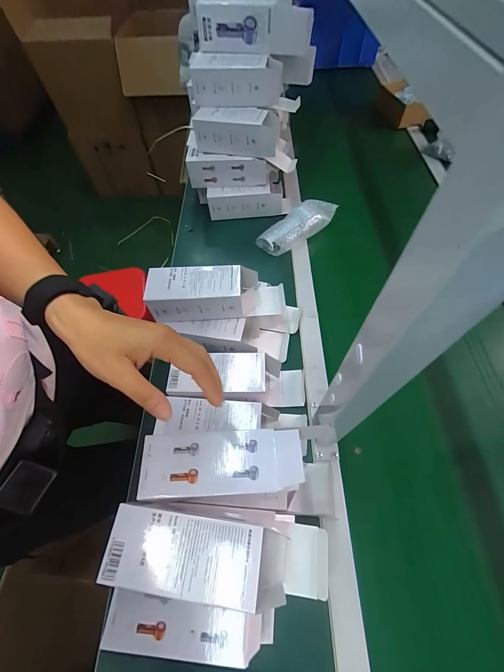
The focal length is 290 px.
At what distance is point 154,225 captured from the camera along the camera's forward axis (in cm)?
200.4

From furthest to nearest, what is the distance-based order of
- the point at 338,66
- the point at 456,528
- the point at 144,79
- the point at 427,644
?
1. the point at 144,79
2. the point at 338,66
3. the point at 456,528
4. the point at 427,644

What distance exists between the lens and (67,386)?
54.4 cm

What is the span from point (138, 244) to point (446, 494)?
7.623 feet

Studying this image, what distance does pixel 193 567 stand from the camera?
293 millimetres

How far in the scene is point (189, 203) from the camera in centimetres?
84.6

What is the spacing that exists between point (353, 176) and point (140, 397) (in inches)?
50.71

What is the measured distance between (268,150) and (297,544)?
2.444 ft

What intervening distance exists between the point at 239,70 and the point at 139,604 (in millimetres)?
898

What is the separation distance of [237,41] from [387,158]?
718mm

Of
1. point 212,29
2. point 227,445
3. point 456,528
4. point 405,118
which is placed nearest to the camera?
point 227,445

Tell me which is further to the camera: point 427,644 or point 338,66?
point 338,66

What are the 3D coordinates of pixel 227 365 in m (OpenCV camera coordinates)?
(-0.042, 0.050, 0.485)

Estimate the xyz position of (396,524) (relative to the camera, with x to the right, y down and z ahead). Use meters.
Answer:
(0.264, 0.343, 0.520)

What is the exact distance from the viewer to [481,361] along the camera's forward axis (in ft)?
1.77

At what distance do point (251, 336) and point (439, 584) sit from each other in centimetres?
51.9

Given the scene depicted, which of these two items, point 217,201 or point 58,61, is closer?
point 217,201

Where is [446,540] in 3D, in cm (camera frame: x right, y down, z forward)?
(33.3, 34.9, 48.7)

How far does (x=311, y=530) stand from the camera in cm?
35.5

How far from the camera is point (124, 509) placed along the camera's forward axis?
318mm

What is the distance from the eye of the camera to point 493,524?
476mm

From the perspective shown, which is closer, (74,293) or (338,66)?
(74,293)

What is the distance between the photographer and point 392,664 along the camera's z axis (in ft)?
1.33
